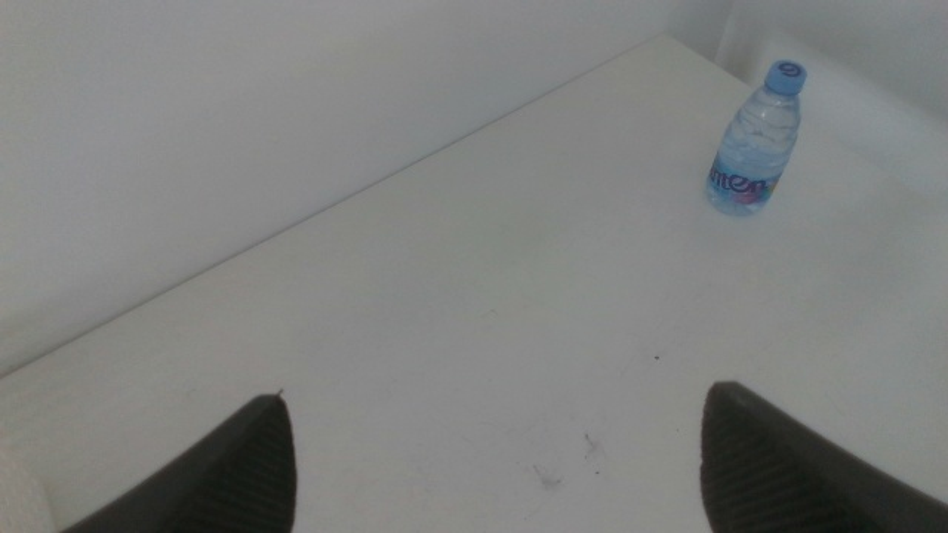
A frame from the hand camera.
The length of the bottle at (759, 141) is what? 15.4 cm.
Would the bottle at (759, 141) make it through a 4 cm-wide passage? No.
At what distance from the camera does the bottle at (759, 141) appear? 59.7 cm.
